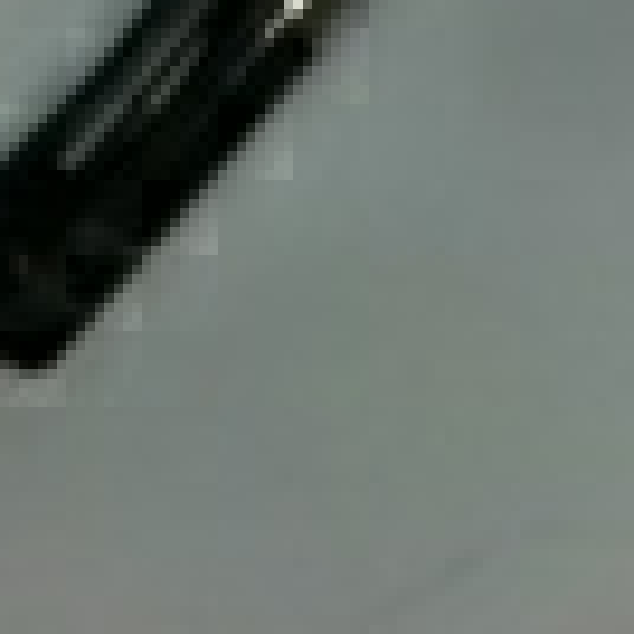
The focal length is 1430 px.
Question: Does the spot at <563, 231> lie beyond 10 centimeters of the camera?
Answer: Yes.

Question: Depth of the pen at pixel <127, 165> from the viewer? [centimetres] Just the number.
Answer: 13.9

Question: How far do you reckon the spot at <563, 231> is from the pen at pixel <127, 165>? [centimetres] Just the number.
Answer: 4.4

